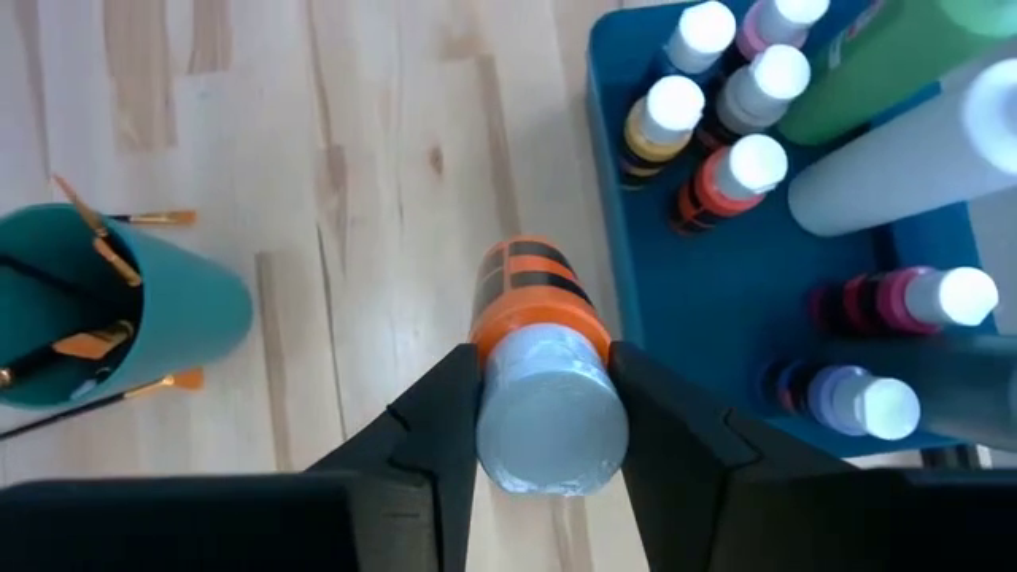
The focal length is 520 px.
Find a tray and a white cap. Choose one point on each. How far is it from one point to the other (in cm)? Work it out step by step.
Tray: pixel (715, 286), depth ≈ 33.3 cm
White cap: pixel (951, 296), depth ≈ 23.1 cm
Offset across the image ≈ 6.5 cm
Depth offset = 33.3 - 23.1 = 10.2 cm
Straight-line distance = √(offset across the image² + depth offset²) = √(6.5² + 10.2²) = 12.1 cm
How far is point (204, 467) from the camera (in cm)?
32.5
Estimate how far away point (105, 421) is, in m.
0.328
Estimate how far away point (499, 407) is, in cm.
8.6
